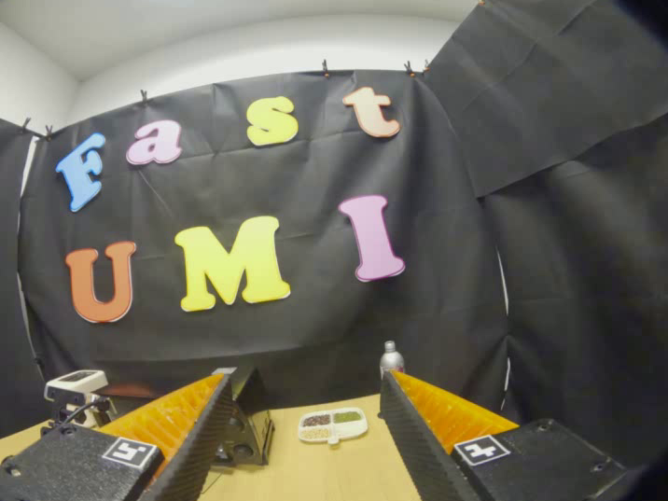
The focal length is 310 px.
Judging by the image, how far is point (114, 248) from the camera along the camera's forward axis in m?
0.791

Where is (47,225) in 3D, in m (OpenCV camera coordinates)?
(-1.067, -0.124, 0.737)

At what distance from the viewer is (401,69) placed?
111.3cm

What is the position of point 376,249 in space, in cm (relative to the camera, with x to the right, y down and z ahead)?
(13.1, -0.4, 91.5)

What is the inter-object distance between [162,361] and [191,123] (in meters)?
0.950

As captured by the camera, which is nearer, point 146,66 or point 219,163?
point 219,163

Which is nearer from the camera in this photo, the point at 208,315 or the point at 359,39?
the point at 208,315

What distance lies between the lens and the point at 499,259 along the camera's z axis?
902 millimetres

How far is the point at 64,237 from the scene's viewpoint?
0.761 metres

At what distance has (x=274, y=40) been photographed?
4.053ft

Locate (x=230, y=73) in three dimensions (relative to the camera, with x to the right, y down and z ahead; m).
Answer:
(-0.424, -0.894, 1.050)

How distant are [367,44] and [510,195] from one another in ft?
3.709

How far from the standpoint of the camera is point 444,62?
91.8 centimetres

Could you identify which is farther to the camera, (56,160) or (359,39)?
(359,39)

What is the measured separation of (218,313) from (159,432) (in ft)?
2.677

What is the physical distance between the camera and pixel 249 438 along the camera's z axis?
413mm

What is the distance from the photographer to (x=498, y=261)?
904mm

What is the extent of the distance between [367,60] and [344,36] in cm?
35.0

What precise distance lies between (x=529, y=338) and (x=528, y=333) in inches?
0.68

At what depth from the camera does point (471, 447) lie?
0.069m

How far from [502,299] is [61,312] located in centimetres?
153.0
